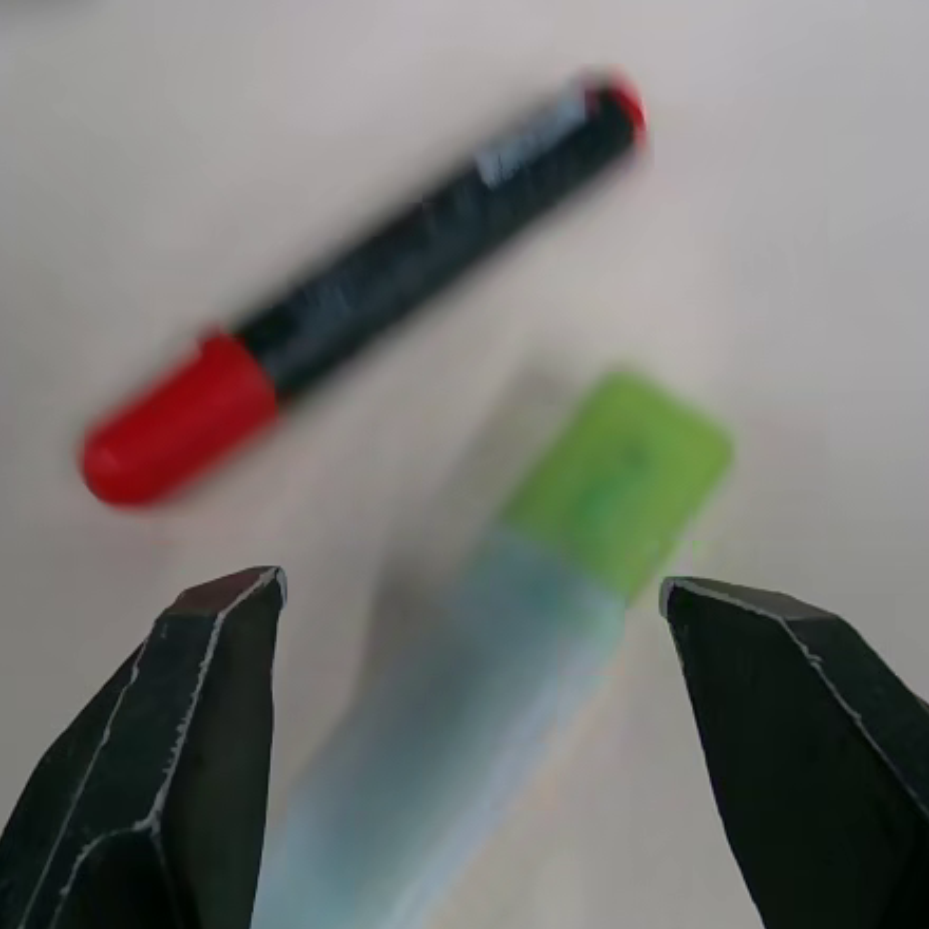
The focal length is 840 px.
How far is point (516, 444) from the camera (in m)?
0.152
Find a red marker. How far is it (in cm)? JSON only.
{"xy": [250, 368], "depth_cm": 14.5}
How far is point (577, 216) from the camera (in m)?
0.168
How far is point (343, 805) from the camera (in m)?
0.129
